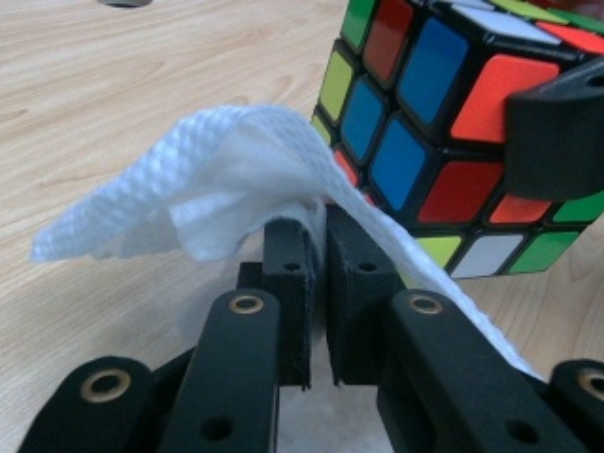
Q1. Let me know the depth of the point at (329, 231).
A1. 9.3 centimeters

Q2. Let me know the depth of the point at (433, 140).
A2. 7.4 centimeters

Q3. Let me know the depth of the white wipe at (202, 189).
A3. 9.9 centimeters

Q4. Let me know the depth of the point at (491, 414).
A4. 4.9 centimeters

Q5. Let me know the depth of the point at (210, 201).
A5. 10.1 centimeters

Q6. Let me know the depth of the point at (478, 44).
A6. 6.4 centimeters

